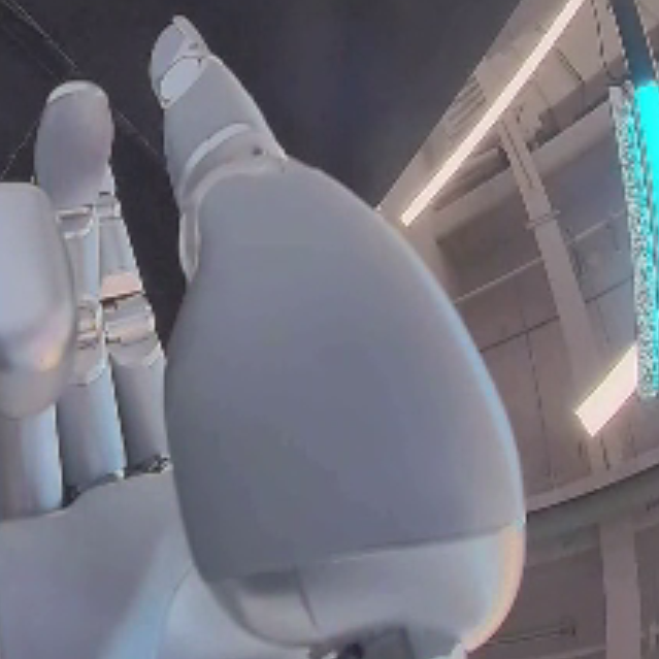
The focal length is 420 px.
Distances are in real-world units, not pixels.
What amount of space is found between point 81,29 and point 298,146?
2.258 ft

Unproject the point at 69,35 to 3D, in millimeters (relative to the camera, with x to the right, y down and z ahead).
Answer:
(-616, -574, 765)

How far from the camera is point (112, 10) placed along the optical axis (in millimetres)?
785

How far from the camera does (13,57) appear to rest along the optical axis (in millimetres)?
650

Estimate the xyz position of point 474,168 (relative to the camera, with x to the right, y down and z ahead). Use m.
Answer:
(1.177, -0.944, 3.155)

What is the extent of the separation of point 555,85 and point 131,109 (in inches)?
137.10

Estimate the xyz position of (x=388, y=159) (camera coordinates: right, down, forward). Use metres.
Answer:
(0.212, -0.447, 1.374)

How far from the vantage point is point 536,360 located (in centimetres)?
266.9

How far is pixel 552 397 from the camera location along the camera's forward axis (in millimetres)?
2686

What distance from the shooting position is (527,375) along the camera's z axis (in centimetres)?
268.0

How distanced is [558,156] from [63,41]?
2.884 m

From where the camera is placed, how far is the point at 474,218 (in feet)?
9.847

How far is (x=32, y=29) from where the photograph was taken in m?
0.671

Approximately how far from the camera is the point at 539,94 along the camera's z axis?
3.130m

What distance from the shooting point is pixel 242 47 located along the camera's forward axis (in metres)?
0.988
